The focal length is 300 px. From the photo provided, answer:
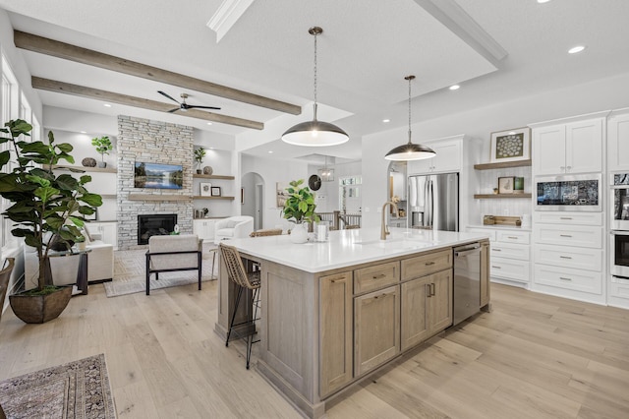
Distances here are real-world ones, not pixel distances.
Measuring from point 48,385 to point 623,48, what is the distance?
5.86 meters

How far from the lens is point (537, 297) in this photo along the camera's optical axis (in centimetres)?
397

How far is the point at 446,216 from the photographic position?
16.4ft

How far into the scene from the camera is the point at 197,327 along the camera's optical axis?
300 centimetres

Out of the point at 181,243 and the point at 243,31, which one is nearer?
the point at 243,31

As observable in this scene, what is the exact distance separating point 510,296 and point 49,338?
5199mm

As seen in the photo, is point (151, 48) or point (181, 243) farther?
point (181, 243)

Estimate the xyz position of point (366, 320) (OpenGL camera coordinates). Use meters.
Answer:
(0.35, -0.75, -2.03)

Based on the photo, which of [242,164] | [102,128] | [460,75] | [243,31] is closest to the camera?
[243,31]

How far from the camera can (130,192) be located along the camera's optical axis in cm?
755

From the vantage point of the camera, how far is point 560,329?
297 cm

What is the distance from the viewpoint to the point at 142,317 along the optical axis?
10.6 ft

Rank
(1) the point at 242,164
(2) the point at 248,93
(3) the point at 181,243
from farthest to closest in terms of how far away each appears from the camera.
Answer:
(1) the point at 242,164
(2) the point at 248,93
(3) the point at 181,243

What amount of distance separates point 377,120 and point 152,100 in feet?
15.2

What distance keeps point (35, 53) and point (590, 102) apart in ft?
25.4

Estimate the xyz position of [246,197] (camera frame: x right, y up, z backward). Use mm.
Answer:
(-2811, 506, -12320)

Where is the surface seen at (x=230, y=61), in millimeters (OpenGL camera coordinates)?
(-905, 1593, -3225)

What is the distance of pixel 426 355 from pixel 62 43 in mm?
5644

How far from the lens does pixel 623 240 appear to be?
138 inches

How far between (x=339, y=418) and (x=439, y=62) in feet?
10.7

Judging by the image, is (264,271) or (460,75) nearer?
(264,271)

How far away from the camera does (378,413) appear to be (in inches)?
70.2

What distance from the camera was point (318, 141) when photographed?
3082mm
